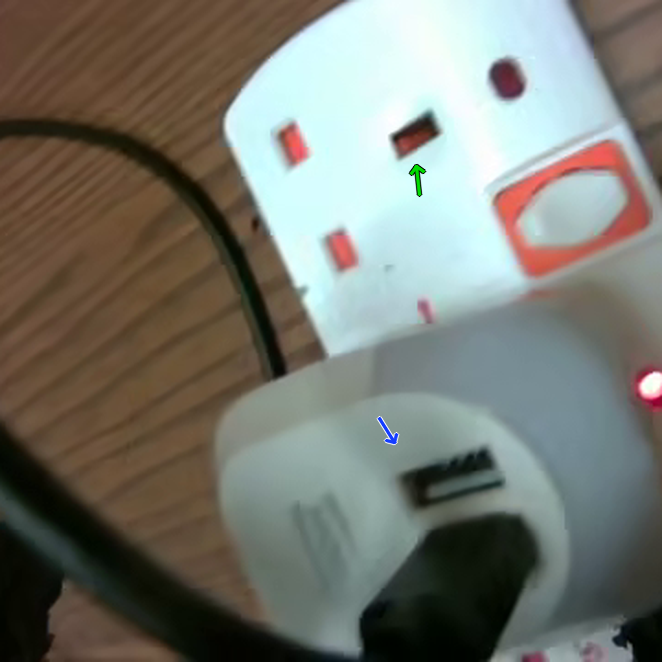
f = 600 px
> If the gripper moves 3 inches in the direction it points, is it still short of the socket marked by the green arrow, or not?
nope
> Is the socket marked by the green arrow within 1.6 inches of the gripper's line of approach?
nope
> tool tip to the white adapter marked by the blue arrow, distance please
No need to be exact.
1 inch from the fingertips.
